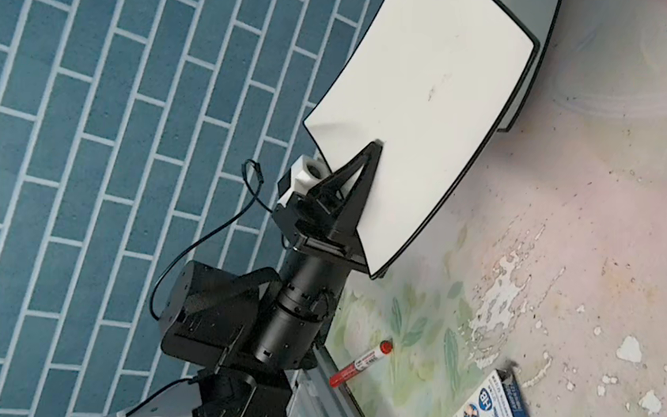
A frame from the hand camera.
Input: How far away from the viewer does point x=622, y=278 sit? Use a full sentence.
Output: Point x=622, y=278 sits 38.0 centimetres from the camera.
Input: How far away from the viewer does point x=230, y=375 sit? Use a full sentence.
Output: Point x=230, y=375 sits 47.2 centimetres from the camera.
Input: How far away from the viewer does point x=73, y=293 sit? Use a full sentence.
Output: Point x=73, y=293 sits 77.6 centimetres from the camera.
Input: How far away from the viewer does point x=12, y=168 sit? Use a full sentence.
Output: Point x=12, y=168 sits 71.7 centimetres from the camera.
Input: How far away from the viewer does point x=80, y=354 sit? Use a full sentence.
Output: Point x=80, y=354 sits 80.0 centimetres from the camera.
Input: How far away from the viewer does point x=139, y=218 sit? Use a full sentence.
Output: Point x=139, y=218 sits 77.3 centimetres from the camera.
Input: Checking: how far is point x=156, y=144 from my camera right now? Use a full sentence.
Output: The image puts point x=156, y=144 at a depth of 75.4 centimetres.
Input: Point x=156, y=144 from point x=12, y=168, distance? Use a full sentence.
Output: The 3D distance between point x=156, y=144 and point x=12, y=168 comes to 15.1 centimetres.
